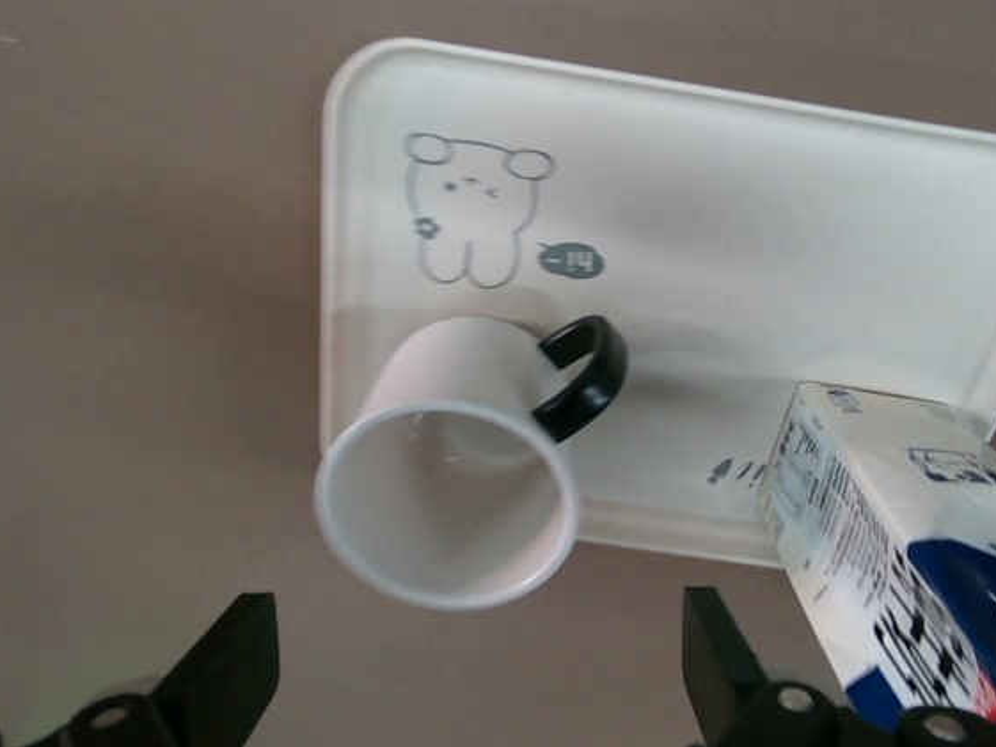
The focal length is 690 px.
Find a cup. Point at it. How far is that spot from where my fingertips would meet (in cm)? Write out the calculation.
Where the fingertips would meet: pixel (484, 604), depth: about 16.4 cm
Cup: pixel (444, 495), depth: about 30.8 cm
Forward = object depth - fingertip depth = 30.8 - 16.4 = 14.4 cm
Right of the fingertips: about -2.7 cm
Down from the fingertips: about 0.5 cm
Distance = sqrt(forward^2 + right^2 + down^2) = sqrt(14.4^2 + (-2.7)^2 + 0.5^2) = 14.7 cm
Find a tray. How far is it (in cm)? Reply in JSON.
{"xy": [767, 243], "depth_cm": 28.6}
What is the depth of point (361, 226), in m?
0.293
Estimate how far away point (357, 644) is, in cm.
40.4
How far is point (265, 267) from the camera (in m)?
0.305
